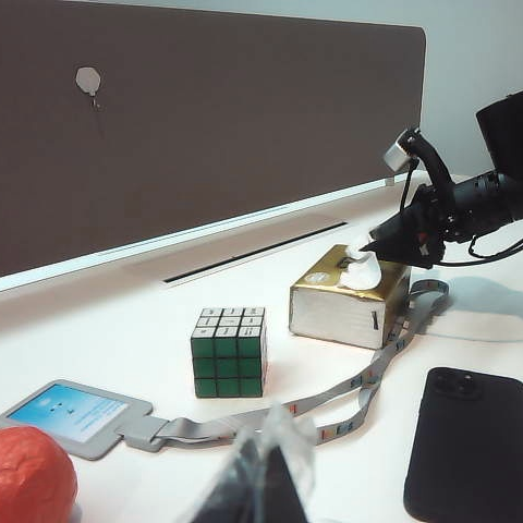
[request] In the direction the fingers point, how far is the tissue box located at (326, 311) ahead of the jaws in millimetres? Just the number.
[reply] 341
[request] Check: the tissue box located at (326, 311) lies to the left of the end effector? Return a boolean.
[reply] false
